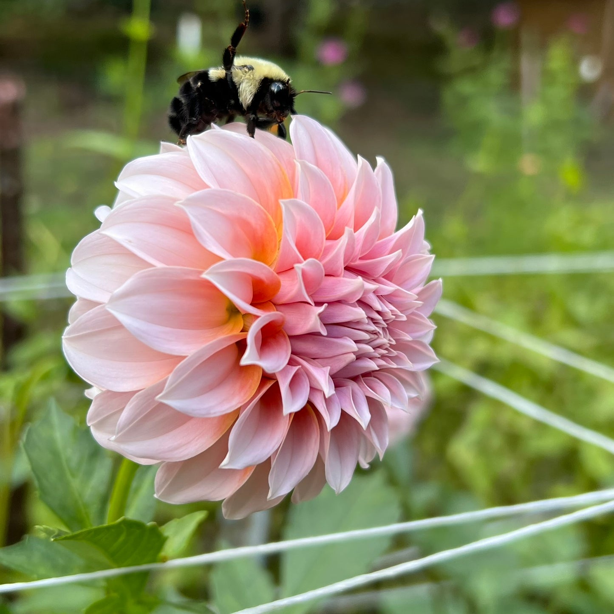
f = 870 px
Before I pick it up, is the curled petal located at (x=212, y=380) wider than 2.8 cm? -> No
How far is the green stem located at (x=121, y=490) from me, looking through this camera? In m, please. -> Roughly 0.186 m
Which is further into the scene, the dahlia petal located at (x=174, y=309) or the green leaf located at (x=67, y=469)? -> The green leaf
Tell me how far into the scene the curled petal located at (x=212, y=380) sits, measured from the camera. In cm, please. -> Roughly 16.1 cm
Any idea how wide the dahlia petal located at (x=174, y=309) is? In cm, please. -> Roughly 1.6 cm
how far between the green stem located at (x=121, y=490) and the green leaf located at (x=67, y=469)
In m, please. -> Roughly 0.019 m
